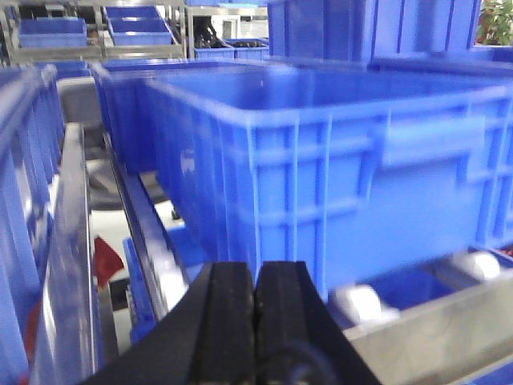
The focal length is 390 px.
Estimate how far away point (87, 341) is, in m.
0.291
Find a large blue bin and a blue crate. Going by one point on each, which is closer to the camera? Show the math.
Large blue bin: pixel (342, 30), depth ≈ 83.5 cm
Blue crate: pixel (325, 168), depth ≈ 28.7 cm
Depths: 28.7 < 83.5
Answer: blue crate
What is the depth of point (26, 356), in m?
0.230
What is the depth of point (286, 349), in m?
0.075
